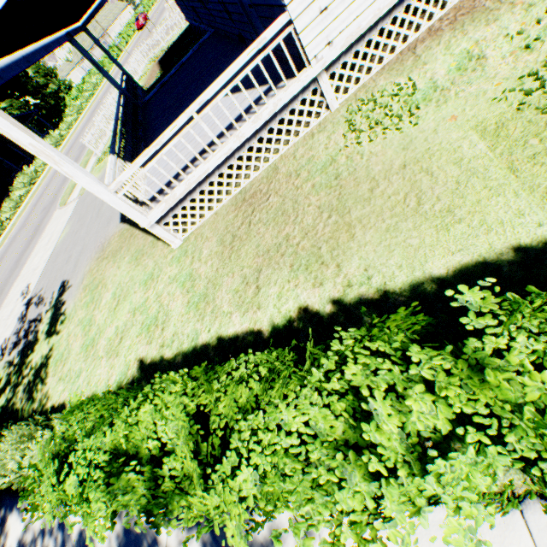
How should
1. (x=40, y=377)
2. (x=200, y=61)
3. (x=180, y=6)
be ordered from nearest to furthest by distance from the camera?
(x=40, y=377) → (x=200, y=61) → (x=180, y=6)

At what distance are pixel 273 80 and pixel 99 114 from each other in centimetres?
1865

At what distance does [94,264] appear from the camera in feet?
32.1

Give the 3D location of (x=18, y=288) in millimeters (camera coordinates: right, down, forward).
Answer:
(-12637, 741, 13547)

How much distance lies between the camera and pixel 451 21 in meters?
5.46

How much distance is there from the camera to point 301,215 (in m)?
5.23

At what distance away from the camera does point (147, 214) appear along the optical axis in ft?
21.1

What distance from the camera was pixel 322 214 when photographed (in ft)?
16.2

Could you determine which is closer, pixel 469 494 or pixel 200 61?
pixel 469 494

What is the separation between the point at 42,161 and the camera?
30.6 m

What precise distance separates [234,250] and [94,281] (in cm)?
612

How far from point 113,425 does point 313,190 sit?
189 inches

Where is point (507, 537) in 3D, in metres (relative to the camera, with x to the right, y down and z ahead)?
(1.84, 2.08, 2.16)

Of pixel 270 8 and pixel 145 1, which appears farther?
pixel 145 1

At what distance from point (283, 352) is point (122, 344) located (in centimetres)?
557

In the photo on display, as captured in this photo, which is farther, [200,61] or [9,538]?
[200,61]

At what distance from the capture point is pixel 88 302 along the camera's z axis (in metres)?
8.58

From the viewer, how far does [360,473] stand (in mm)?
1549

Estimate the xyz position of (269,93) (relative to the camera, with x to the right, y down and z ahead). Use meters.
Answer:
(-0.09, -4.11, 6.25)

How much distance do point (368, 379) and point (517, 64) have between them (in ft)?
18.2

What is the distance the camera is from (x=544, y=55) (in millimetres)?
4020

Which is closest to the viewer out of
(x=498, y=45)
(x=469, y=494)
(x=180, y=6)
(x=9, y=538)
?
(x=469, y=494)

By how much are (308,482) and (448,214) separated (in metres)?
3.62
